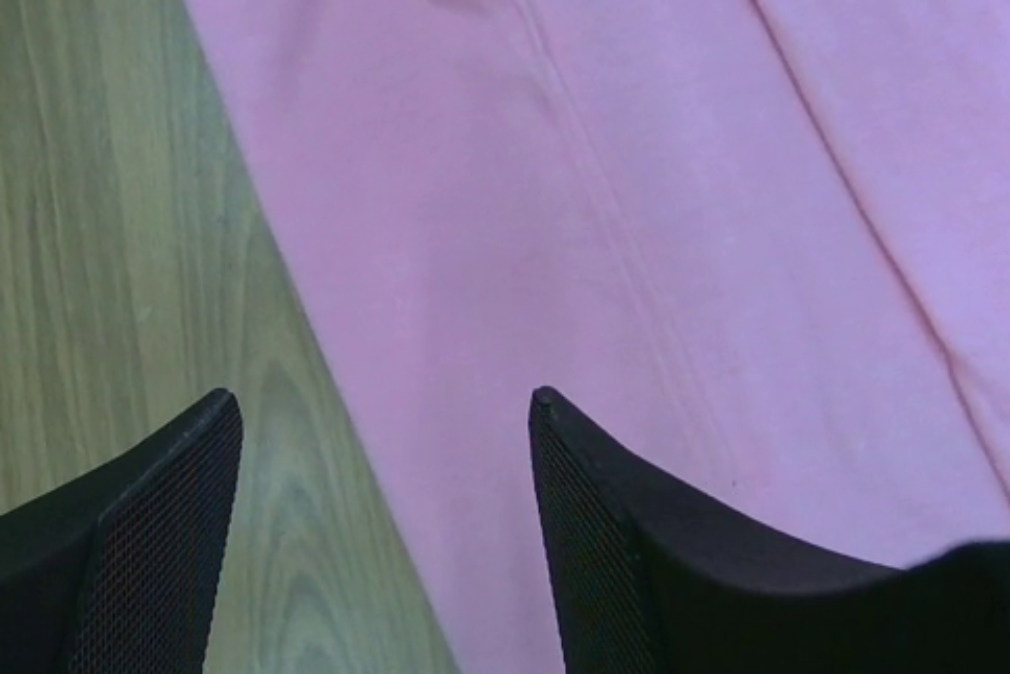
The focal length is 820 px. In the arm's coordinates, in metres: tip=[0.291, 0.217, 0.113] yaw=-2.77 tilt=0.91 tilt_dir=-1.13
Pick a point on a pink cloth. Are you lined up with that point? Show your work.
Pink cloth: at (660, 107)
Going straight down, the gripper lands at: (422, 376)
Error right in the picture ~ 0.071 m
Error up in the picture ~ 0.078 m
Picture right, in the arm's axes = (cos(yaw), sin(yaw)) = (cos(-2.77), sin(-2.77)) = (-0.932, -0.363)
Picture up, in the arm's axes = (-sin(yaw), cos(yaw)) = (0.363, -0.932)
Move = error right * picture right + error up * picture up = 0.071 * (-0.932, -0.363) + 0.078 * (0.363, -0.932) = (-0.038, -0.098) m
Target = tip + move = (0.291, 0.217) + (-0.038, -0.098) = (0.253, 0.119) m
Length of the move = sqrt((-0.038)**2 + (-0.098)**2) = 0.105 m
Lined up (within 0.02 m)? 0.105 >= 0.02, so no
